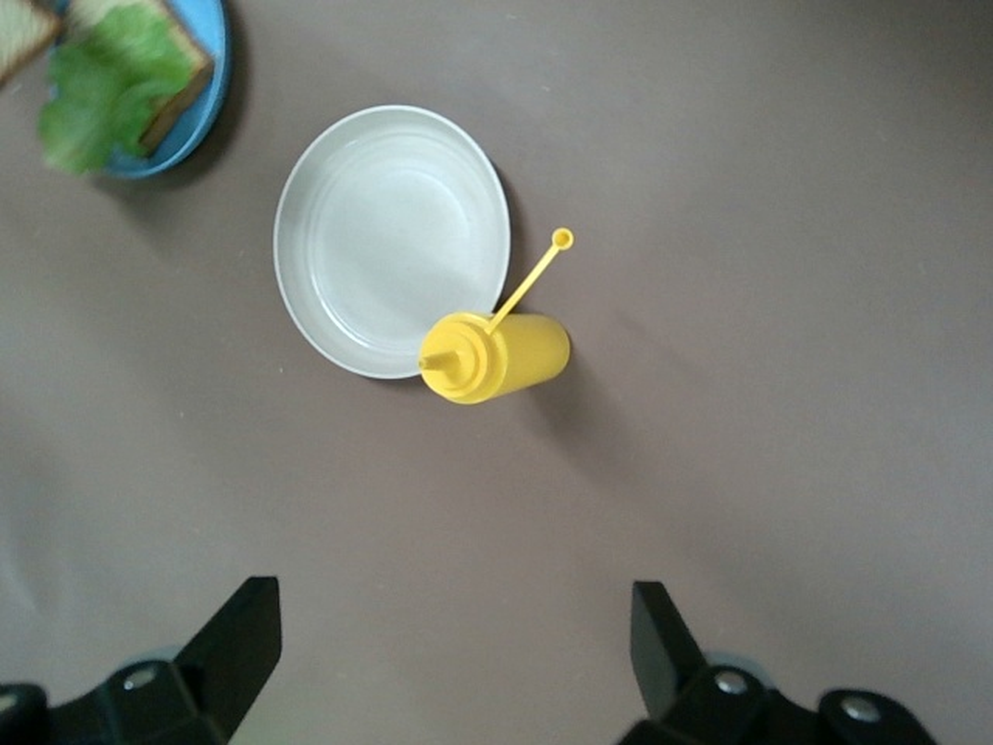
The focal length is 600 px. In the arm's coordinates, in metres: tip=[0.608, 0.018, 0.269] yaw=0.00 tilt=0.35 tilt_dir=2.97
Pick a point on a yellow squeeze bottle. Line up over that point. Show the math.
Yellow squeeze bottle: pixel (481, 357)
Spot straight below the gripper: (613, 439)
Offset right in the picture ≈ -0.040 m
Offset up in the picture ≈ 0.061 m
Picture right, in the arm's axes = (cos(yaw), sin(yaw)) = (cos(0.00), sin(0.00)) = (1.000, 0.000)
Picture up, in the arm's axes = (-sin(yaw), cos(yaw)) = (0.000, 1.000)
Move = offset right × picture right + offset up × picture up = -0.040 × (1.000, 0.000) + 0.061 × (0.000, 1.000) = (-0.040, 0.061) m
Goal = tip + move = (0.608, 0.018) + (-0.040, 0.061) = (0.568, 0.079) m
Distance to move = √((-0.040)² + 0.061²) = 0.073 m
Lined up to begin with (within 0.02 m)? 0.073 ≥ 0.02, so no
